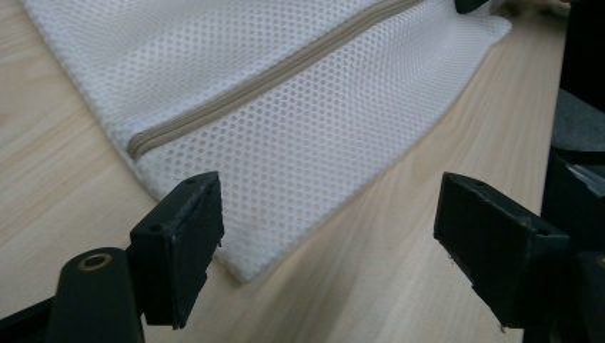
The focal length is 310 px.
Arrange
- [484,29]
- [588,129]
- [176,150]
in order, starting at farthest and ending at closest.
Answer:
[588,129] → [484,29] → [176,150]

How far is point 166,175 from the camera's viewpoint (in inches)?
5.28

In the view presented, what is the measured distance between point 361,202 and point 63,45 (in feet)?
0.56

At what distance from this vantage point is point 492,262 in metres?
0.07

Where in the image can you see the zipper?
(271, 76)

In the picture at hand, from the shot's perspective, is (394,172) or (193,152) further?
(394,172)

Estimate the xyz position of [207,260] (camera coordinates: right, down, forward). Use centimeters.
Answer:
(-2.6, 2.4, 8.3)

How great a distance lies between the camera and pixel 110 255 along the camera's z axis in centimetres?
6.3

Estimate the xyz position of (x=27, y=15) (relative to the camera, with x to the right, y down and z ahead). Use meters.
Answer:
(-0.143, -0.082, 0.161)

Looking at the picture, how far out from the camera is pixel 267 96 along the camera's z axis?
16.9 centimetres

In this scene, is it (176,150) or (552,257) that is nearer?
(552,257)

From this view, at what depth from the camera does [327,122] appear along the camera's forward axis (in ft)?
0.56

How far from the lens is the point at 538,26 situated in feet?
0.94

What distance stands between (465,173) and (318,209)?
3.62 inches

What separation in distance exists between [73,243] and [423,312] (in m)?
0.14

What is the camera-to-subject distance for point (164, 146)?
0.14 m

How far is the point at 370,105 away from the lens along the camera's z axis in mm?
185

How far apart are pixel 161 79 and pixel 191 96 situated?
0.02 meters
